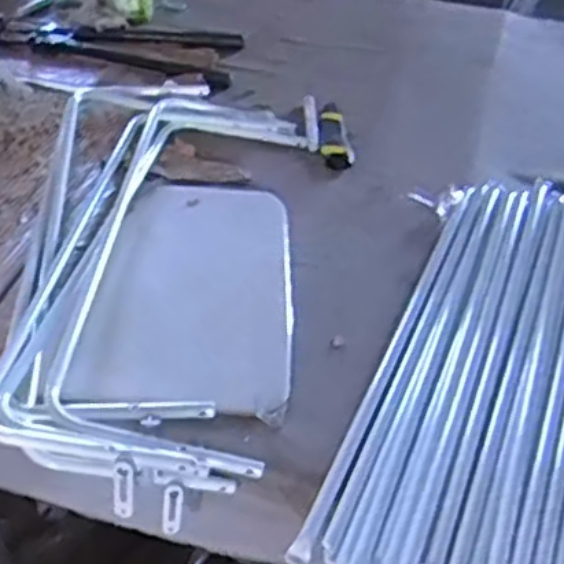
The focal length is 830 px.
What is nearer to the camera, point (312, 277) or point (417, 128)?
point (312, 277)

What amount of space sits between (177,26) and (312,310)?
774 mm

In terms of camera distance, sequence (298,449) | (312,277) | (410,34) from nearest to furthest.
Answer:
(298,449)
(312,277)
(410,34)

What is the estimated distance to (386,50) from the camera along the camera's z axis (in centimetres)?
139.7

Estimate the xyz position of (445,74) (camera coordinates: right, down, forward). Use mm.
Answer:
(252, -325, 1388)

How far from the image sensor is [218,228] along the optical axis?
39.56 inches

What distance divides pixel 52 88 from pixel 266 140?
35.6cm

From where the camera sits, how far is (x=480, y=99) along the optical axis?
54.07 inches

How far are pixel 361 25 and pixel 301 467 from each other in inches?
36.00

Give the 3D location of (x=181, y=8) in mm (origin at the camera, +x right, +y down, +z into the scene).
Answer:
(-186, -499, 1545)

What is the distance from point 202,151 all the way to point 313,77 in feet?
0.916

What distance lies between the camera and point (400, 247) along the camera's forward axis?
100.0 centimetres

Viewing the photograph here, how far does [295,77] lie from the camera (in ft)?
4.344

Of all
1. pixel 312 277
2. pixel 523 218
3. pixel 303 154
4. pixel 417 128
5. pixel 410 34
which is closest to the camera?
pixel 312 277

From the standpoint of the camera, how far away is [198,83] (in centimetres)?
125.0

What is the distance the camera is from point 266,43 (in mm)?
1399

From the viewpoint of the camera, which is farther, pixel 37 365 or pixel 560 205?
pixel 560 205

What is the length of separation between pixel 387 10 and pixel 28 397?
1022 mm

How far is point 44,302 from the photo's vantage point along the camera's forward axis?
85.2 centimetres

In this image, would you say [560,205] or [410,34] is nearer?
[560,205]

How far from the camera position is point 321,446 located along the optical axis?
765 millimetres

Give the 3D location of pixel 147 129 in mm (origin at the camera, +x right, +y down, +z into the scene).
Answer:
(-186, -209, 1142)

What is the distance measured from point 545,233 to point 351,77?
0.458 metres
